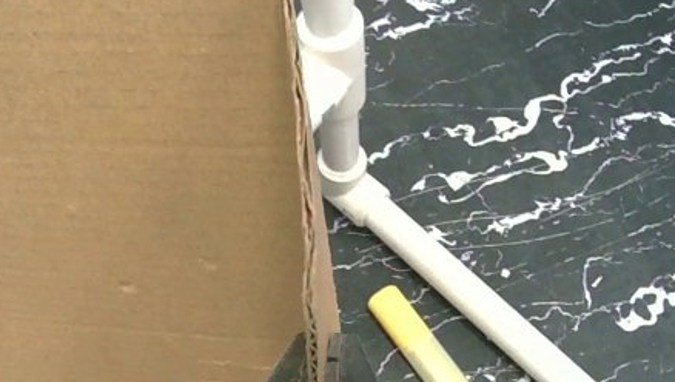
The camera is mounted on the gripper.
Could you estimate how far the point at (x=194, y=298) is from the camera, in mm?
Roughly 177 mm from the viewpoint.
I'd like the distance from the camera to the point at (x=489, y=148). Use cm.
Depth: 51.5 cm.
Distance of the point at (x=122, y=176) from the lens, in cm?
The point at (x=122, y=176) sits about 15.3 cm away.
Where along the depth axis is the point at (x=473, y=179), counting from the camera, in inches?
I'd estimate 19.8 in.
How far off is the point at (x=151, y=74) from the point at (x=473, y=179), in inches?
Best guess: 15.5 in.
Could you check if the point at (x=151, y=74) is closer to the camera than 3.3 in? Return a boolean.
False
